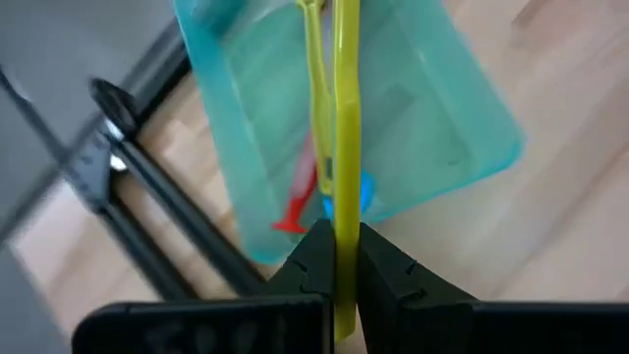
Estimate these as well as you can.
Query: How far away from the viewer does pixel (434,54) sit?
Result: approximately 10.7 inches
Query: how much further back is the green tray seen at (462,147) compared to the spot seen at (346,117)
Result: approximately 6.7 inches
Query: distance from camera to pixel (374,201)?
Result: approximately 10.5 inches
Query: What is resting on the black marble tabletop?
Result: The tabletop isn't black marble; it is a light wood-like surface, with a bin resting on it.
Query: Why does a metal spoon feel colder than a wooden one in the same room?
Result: Metal conducts heat away from your hand faster than wood does.
Query: What depth does the camera see pixel (325,24) at?
Result: approximately 11.7 inches
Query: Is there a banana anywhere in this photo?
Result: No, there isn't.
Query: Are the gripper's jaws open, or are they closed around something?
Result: Closed around something.
